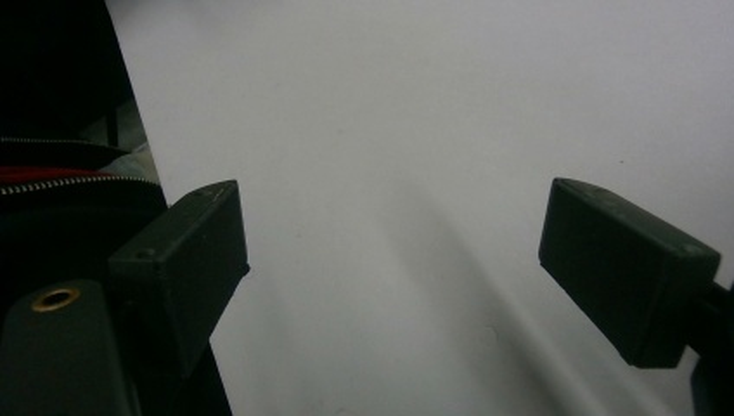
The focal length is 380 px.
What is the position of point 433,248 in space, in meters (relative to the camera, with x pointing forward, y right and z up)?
(0.157, 0.028, -0.017)

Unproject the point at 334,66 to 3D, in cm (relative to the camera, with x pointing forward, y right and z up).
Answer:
(22.9, -1.9, 8.6)

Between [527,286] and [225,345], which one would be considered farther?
[225,345]

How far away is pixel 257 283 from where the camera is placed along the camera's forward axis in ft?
0.567

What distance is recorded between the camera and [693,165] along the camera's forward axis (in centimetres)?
14.4

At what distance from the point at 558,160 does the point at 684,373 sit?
8.6 cm

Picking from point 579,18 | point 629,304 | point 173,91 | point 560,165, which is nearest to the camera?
point 629,304

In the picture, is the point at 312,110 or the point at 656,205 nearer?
the point at 656,205

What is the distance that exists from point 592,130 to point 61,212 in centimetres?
27.4

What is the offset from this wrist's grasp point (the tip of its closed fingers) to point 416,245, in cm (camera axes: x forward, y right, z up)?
(4.8, 1.2, -0.9)

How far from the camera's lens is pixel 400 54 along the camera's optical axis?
218 millimetres

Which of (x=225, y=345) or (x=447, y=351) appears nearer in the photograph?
(x=447, y=351)

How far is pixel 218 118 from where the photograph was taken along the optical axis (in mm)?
235

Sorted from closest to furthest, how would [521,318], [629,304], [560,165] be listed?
[629,304] → [521,318] → [560,165]

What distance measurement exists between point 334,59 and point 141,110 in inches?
5.70

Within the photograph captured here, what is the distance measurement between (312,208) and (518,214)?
0.307 ft

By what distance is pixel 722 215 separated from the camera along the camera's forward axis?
0.435ft

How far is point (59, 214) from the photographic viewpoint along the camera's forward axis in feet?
0.679

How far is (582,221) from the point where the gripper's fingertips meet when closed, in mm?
49

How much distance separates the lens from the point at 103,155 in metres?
0.345

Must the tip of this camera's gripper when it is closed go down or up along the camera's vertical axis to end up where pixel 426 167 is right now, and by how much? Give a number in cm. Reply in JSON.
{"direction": "up", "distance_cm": 2.5}

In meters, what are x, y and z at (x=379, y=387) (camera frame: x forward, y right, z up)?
(0.138, 0.005, -0.066)

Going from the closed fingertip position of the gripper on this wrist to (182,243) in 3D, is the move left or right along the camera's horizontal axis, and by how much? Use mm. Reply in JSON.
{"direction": "left", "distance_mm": 43}

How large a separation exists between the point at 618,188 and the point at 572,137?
0.097 feet

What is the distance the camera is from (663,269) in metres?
0.065

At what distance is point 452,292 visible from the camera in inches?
5.77
